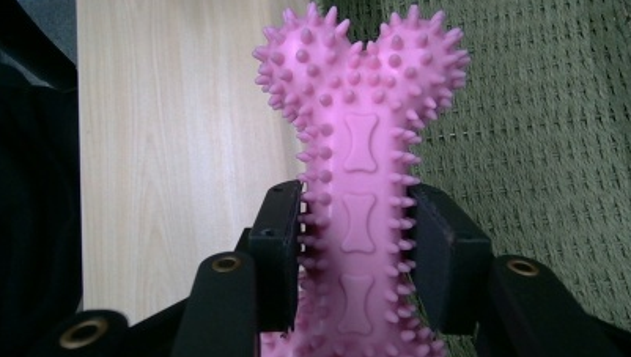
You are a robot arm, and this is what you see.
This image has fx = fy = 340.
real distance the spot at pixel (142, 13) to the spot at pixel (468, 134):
33.5cm.
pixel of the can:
Not in view.
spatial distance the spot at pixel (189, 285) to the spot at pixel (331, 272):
25.0cm.
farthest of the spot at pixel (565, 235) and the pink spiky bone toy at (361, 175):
The spot at pixel (565, 235).
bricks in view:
N.
